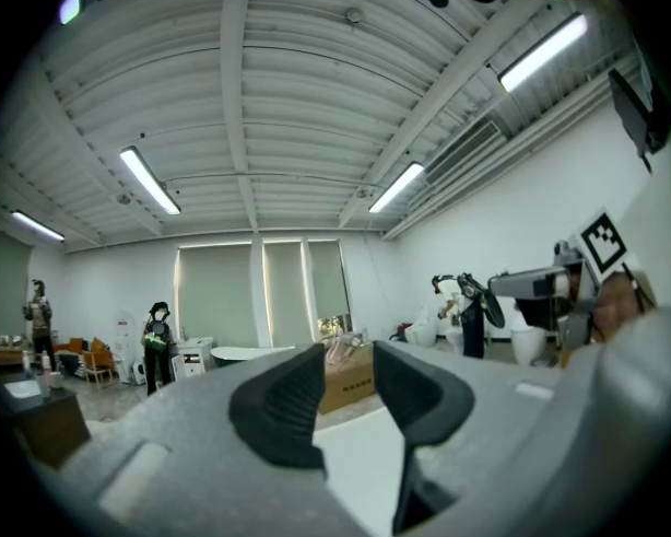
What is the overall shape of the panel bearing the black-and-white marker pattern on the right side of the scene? Square
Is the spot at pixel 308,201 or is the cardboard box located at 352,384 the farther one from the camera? the spot at pixel 308,201
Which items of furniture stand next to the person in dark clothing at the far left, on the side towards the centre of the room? Wooden chairs stand next to that person.
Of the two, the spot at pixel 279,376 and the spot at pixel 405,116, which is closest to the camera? the spot at pixel 279,376
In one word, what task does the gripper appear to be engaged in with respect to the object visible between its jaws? Grasping
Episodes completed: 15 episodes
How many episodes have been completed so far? 15 episodes
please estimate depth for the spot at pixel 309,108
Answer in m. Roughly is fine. 1.4 meters
